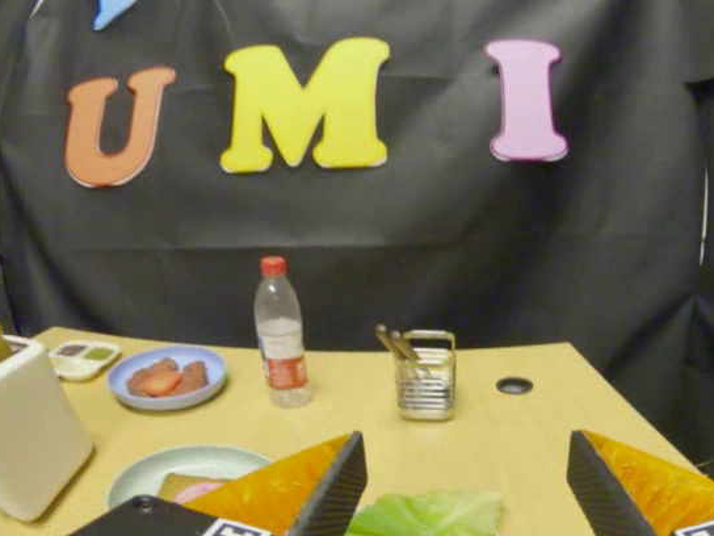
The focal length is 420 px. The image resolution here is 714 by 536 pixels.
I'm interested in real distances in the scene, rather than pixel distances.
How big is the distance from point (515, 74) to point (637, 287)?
621mm

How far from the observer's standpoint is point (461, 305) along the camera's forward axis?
90.0 cm

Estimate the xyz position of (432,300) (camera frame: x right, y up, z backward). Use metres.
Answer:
(0.160, -0.080, -0.899)

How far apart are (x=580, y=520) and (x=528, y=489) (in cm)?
7.4

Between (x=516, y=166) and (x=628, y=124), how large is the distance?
0.28 metres

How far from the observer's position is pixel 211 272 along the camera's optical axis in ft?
3.01

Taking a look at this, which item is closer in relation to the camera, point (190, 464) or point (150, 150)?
point (190, 464)

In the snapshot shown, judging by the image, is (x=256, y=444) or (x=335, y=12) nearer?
(x=256, y=444)

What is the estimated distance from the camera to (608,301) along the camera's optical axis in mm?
838

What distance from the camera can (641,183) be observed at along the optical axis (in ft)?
2.46

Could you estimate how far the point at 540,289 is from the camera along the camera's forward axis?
87.5 cm

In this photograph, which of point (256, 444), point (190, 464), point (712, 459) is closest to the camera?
point (190, 464)

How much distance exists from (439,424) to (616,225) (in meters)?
0.64

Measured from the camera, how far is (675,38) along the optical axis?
0.62m

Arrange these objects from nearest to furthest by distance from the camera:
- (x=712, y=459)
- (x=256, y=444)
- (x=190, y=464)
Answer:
(x=190, y=464) < (x=256, y=444) < (x=712, y=459)

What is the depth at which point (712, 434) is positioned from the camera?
2.089 ft

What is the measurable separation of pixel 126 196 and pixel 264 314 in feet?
2.02

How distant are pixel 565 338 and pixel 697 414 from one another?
0.41 m

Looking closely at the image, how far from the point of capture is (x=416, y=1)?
76.4 centimetres

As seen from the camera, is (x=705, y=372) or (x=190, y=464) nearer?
(x=190, y=464)

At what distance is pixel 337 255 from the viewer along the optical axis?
89.2cm

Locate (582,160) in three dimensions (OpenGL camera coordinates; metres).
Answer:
(0.473, 0.268, -0.789)

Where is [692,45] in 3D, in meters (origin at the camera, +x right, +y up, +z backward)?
(0.714, 0.598, -0.599)
